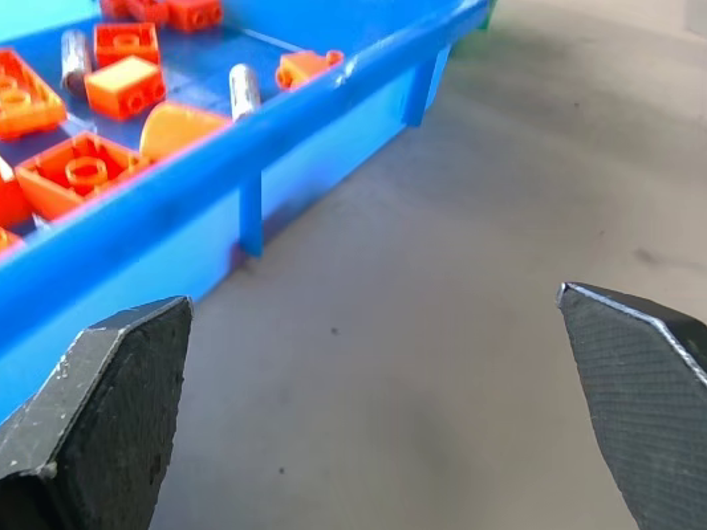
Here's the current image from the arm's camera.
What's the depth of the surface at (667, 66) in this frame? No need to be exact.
Its depth is about 36 centimeters.
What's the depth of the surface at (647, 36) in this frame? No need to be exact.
40 centimeters.
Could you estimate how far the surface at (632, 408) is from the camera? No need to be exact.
That's 8 centimeters.
